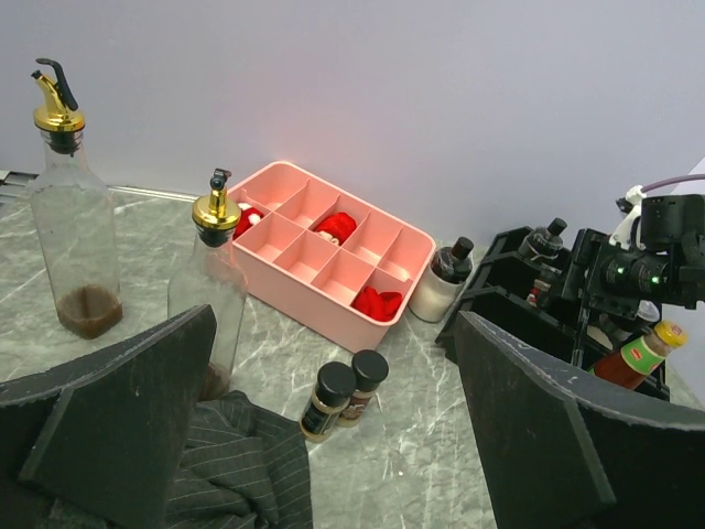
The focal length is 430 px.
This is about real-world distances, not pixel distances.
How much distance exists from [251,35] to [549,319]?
1.937 ft

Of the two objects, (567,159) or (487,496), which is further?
(567,159)

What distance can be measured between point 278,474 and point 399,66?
0.569 meters

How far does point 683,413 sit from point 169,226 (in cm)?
69.3

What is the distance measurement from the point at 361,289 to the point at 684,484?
0.546 m

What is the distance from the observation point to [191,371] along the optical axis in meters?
0.128

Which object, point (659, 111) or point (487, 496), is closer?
point (487, 496)

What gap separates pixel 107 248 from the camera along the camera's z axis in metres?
0.434

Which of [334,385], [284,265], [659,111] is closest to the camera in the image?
[334,385]

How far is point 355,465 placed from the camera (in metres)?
0.478

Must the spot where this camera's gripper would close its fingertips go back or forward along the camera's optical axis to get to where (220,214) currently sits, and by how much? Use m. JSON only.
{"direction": "forward", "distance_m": 0.166}

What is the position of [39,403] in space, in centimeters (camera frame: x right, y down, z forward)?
(-4.9, 2.1, 6.6)

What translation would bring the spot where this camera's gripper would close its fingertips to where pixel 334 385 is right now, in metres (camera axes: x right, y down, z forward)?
(-0.010, 0.097, 0.272)

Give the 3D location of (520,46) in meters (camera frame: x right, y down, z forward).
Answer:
(0.253, -0.329, 0.638)

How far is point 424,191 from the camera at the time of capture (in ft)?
2.597

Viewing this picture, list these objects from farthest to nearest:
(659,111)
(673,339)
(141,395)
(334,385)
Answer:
1. (659,111)
2. (673,339)
3. (334,385)
4. (141,395)

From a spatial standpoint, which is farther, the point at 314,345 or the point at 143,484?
the point at 314,345

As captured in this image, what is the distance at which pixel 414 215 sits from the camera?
0.825 metres

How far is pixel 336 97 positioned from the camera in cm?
66.4

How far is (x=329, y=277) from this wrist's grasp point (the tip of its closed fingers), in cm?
51.9

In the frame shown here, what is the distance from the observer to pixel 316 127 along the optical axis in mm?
694

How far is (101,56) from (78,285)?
13.49 inches

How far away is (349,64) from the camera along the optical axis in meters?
0.633

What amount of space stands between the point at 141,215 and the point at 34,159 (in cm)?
18.4

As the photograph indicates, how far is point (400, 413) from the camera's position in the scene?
543 millimetres

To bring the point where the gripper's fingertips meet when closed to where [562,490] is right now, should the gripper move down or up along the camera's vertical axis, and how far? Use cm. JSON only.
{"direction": "down", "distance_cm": 2.1}

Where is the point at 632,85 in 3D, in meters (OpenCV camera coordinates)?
(0.462, -0.298, 0.699)
